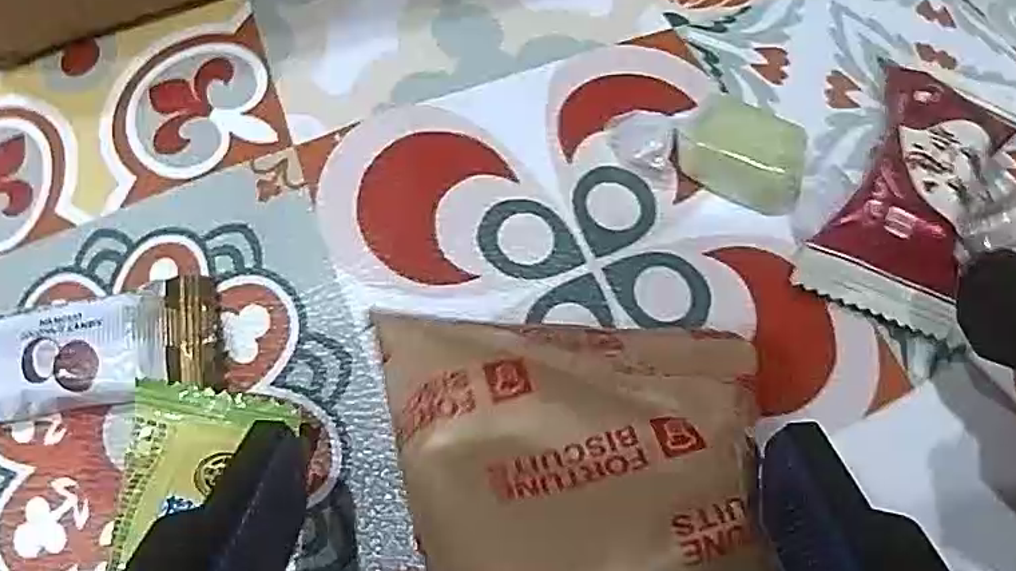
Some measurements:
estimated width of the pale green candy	2.7 cm
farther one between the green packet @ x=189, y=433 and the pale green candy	the pale green candy
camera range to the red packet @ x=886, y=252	14.2 cm
